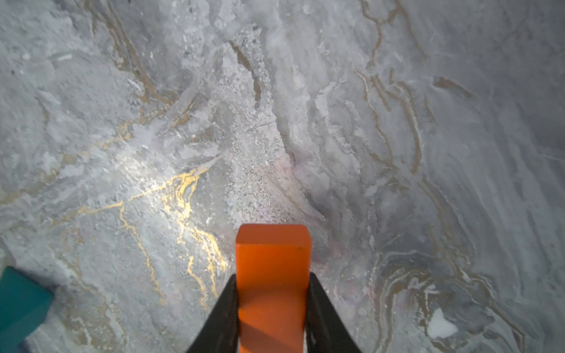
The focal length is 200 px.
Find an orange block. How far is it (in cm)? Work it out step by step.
Location: (273, 248)
Endpoints: (237, 288), (307, 288)
Apparent size = 307 - 237 = 70 px
Actual size ≈ 2.7 cm
Distance = focal length × actual size / apparent size = 200 × 2.7 / 70 = 7.7 cm
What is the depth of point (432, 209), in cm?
12.7
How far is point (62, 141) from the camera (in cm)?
12.7
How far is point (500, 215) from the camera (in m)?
0.126
